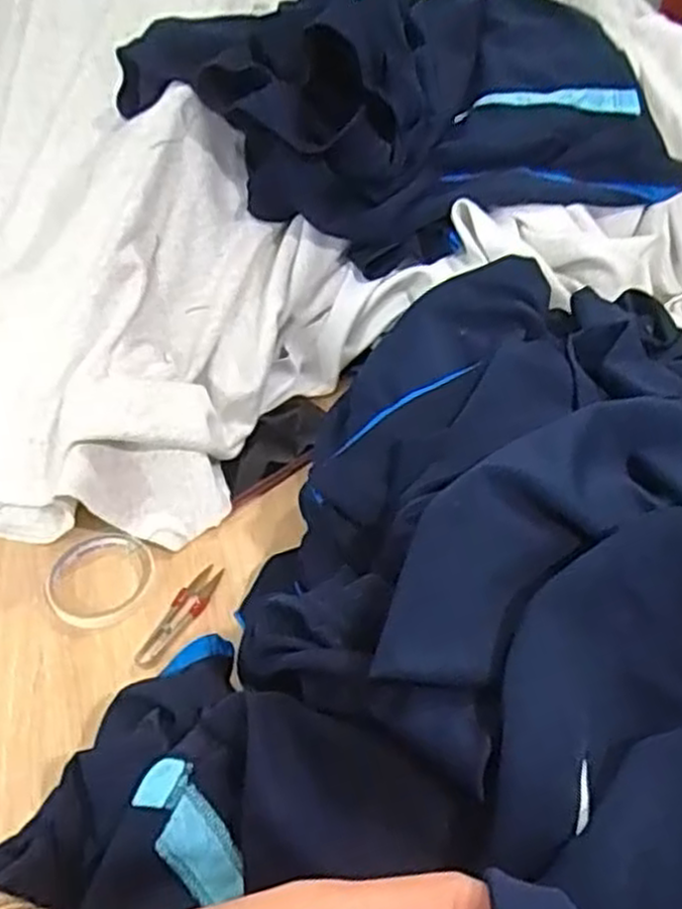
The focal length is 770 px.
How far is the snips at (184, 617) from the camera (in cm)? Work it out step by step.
Edge pixels: (216, 568), (142, 669)
Actual span ≈ 10.3 cm
Span in pixels = √((216 - 142)² + (669 - 568)²) = 125 px
Distance from the camera = focal length · actual span / span in pixels = 770 · 10.3 / 125 = 63.4 cm
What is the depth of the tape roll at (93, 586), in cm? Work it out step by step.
Edge pixels: (46, 581), (151, 581)
Actual span ≈ 8.9 cm
Span in pixels = 151 - 46 = 105 px
Distance from the camera = focal length · actual span / span in pixels = 770 · 8.9 / 105 = 65.3 cm
